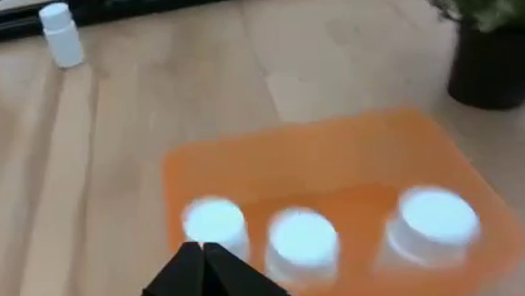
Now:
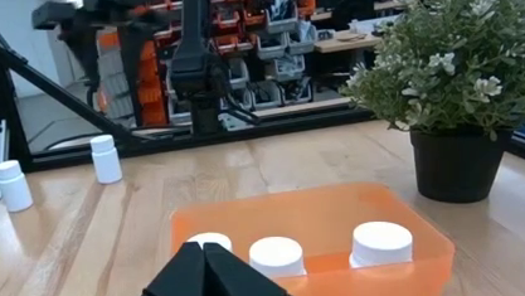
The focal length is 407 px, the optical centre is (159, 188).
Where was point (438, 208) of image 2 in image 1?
[468, 117]
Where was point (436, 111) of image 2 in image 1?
[519, 5]
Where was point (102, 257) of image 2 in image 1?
[74, 185]
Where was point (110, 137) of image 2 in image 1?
[64, 7]
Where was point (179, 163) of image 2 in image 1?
[154, 35]
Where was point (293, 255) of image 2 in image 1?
[325, 240]
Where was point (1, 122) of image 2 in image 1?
out of view
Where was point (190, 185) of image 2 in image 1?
[171, 73]
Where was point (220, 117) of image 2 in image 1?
out of view
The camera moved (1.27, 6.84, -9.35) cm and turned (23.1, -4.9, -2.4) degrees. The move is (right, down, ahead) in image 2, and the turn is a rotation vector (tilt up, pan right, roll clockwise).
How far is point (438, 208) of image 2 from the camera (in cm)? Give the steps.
Match in image 1: (468, 117)
Lens distortion: small
Corrected for the turn = (468, 117) rotated by (-23.1, 4.9, 2.4) degrees = (533, 300)
Disparity in x = 533 - 438 = 95 px
Pixels from centre = 533 - 159 = 374 px
Depth = (focal length × move right - pixels from centre × move ahead) / disparity = (407 × 1.27 - 374 × (-9.35)) / 95 = (516.89 - (-3496.9)) / 95 = 4013.79 / 95 = 42.3 cm
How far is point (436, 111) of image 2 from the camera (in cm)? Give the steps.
Match in image 1: (519, 5)
Lens distortion: small
Corrected for the turn = (519, 5) rotated by (-23.1, 4.9, 2.4) degrees = (554, 189)
Disparity in x = 554 - 436 = 118 px
Pixels from centre = 554 - 159 = 395 px
Depth = (focal length × move right - pixels from centre × move ahead) / disparity = (407 × 1.27 - 395 × (-9.35)) / 118 = (516.89 - (-3693.25)) / 118 = 4210.14 / 118 = 35.7 cm
